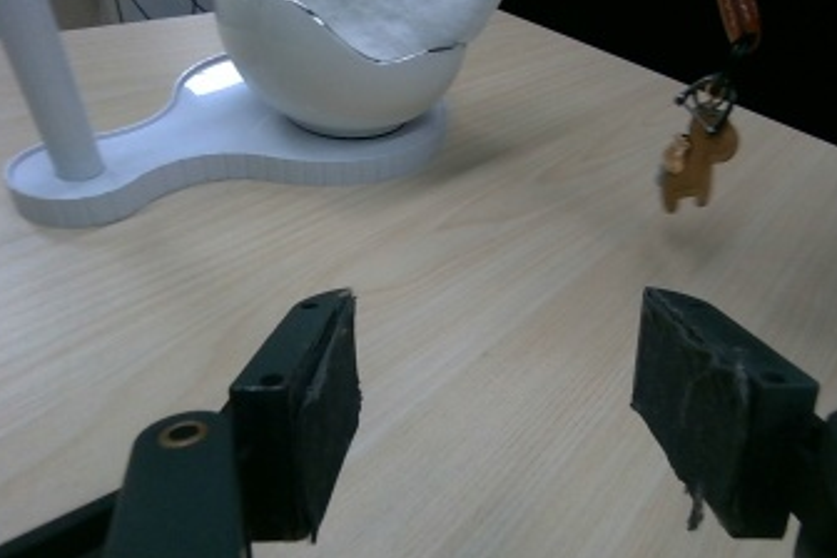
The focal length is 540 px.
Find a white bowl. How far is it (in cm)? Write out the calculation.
Pixel: (352, 95)
Edge pixels: (222, 41), (436, 101)
Size in the image = √((436 - 222)² + (101 - 41)²) = 222 px
True size ≈ 11.3 cm
Distance = focal length × true size / size in the image = 540 × 11.3 / 222 = 27.5 cm
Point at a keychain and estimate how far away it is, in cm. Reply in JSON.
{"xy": [703, 145], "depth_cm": 25.8}
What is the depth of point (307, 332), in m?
0.08
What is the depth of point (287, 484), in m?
0.07
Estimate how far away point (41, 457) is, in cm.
16.6
